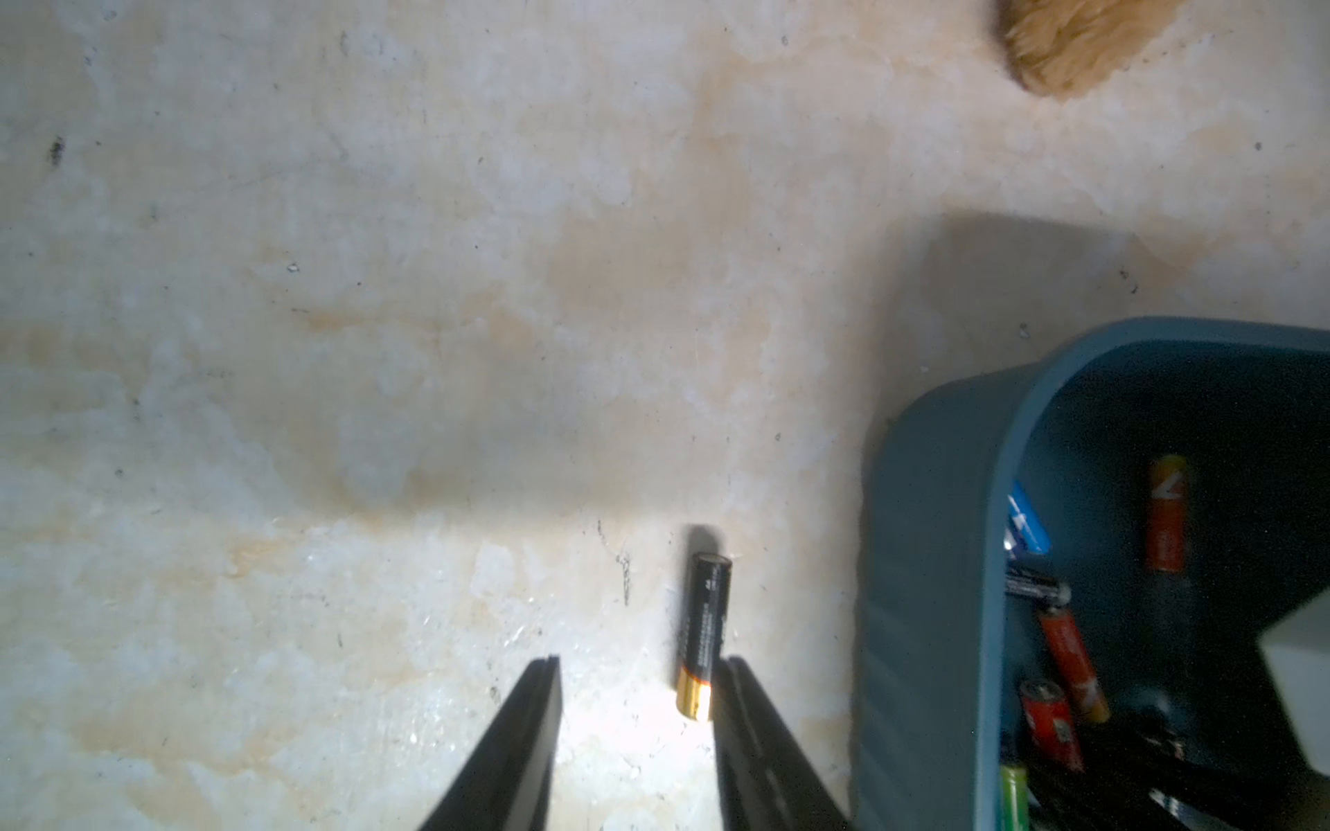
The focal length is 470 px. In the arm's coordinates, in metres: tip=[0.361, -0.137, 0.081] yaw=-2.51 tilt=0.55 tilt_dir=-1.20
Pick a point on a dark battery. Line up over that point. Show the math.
Dark battery: pixel (708, 569)
Where the gripper would land: (618, 586)
Error right in the picture: about 0.028 m
Error up in the picture: about 0.007 m
Picture right, in the arm's axes = (cos(yaw), sin(yaw)) = (cos(-2.51), sin(-2.51)) = (-0.807, -0.590)
Picture up, in the arm's axes = (-sin(yaw), cos(yaw)) = (0.590, -0.807)
Move = error right * picture right + error up * picture up = 0.028 * (-0.807, -0.590) + 0.007 * (0.590, -0.807) = (-0.018, -0.022) m
Target = tip + move = (0.361, -0.137) + (-0.018, -0.022) = (0.343, -0.159) m
Distance to move = sqrt((-0.018)^2 + (-0.022)^2) = 0.028 m
Lined up already (within 0.02 m)? 0.028 >= 0.02, so no
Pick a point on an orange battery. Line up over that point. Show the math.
Orange battery: pixel (1055, 618)
Where the gripper would land: (618, 586)
Error right in the picture: about 0.163 m
Error up in the picture: about -0.016 m
Picture right, in the arm's axes = (cos(yaw), sin(yaw)) = (cos(-2.51), sin(-2.51)) = (-0.807, -0.590)
Picture up, in the arm's axes = (-sin(yaw), cos(yaw)) = (0.590, -0.807)
Move = error right * picture right + error up * picture up = 0.163 * (-0.807, -0.590) + (-0.016) * (0.590, -0.807) = (-0.141, -0.083) m
Target = tip + move = (0.361, -0.137) + (-0.141, -0.083) = (0.220, -0.220) m
Distance to move = sqrt((-0.141)^2 + (-0.083)^2) = 0.164 m
Lined up already (within 0.02 m)? 0.164 >= 0.02, so no
